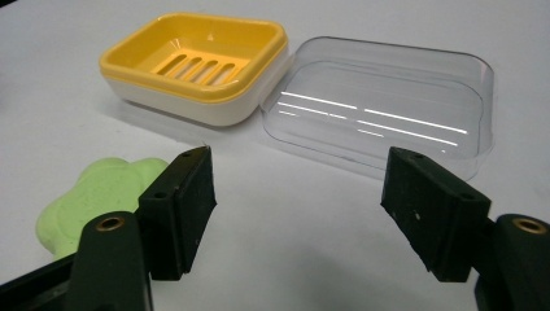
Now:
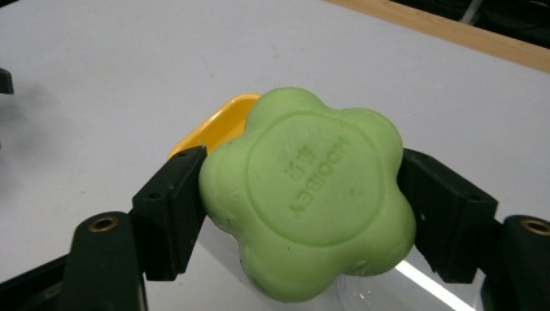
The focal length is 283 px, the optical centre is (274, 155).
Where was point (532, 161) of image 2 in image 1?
[416, 23]
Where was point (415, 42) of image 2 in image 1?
out of view
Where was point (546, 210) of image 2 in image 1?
[430, 46]
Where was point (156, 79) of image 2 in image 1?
[96, 43]
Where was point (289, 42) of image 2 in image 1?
[213, 0]
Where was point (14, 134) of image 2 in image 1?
out of view
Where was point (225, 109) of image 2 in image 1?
[150, 25]
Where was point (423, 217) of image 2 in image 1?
on the gripper
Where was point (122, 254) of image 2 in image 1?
on the gripper
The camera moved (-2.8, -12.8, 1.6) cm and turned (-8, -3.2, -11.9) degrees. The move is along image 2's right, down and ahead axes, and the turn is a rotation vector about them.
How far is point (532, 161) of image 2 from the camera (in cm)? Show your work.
Same point in image 1: (416, 23)
Lens distortion: small
With the camera's turn undone = (416, 23) rotated by (8, 3.2, 11.9) degrees = (479, 5)
Disparity in y = 5 - 161 = -156 px
Pixels from centre = 5 - 155 = -150 px
Depth = (focal length × move down - pixels from centre × move ahead) / disparity = (283 × (-12.8) - (-150) × 1.6) / (-156) = (-3622.4 - (-240)) / (-156) = -3382.4 / (-156) = 21.7 cm
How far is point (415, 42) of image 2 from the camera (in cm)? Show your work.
Same point in image 1: out of view, so can't triangulate
Depth by eye ≈ 29.8 cm
